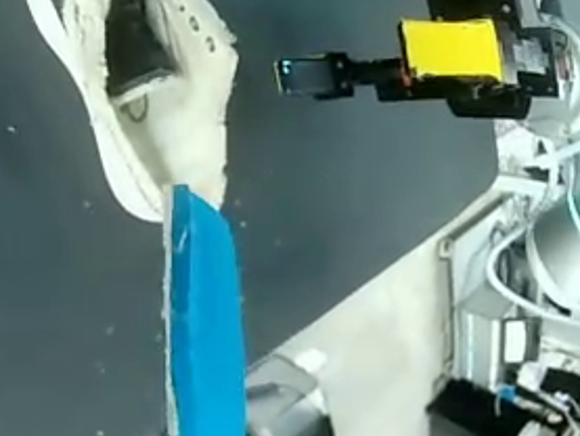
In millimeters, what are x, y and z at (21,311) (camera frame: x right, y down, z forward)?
(-196, 63, 277)

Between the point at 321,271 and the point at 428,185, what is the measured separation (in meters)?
0.223

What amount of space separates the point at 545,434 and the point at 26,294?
7.709ft

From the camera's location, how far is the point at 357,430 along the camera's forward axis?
186.0 centimetres

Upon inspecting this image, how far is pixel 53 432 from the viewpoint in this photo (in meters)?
0.296

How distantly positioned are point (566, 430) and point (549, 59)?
7.495 feet

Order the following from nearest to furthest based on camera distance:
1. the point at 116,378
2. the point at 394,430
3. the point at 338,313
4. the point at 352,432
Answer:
the point at 116,378 → the point at 338,313 → the point at 352,432 → the point at 394,430

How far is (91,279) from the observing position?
0.312 m

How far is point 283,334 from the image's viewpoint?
0.453 metres

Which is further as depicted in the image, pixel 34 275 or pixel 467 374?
pixel 467 374

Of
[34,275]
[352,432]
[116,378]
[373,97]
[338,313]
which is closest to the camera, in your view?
[34,275]

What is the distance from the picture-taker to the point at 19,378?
10.92 inches

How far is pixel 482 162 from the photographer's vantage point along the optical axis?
2.313 feet

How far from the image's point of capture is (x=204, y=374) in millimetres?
76

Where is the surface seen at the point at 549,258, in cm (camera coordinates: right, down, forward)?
(24.9, 2.6, 37.0)

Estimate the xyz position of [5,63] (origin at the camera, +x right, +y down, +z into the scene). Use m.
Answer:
(-0.190, -0.120, 0.252)

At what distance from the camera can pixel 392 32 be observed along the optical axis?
0.512 metres

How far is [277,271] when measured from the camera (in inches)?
17.10

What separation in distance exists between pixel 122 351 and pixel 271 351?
0.164m

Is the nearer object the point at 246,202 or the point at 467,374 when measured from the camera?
the point at 246,202

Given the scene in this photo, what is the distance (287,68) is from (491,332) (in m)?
1.900

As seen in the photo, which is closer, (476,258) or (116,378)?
(116,378)

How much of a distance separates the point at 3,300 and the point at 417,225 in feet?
1.645
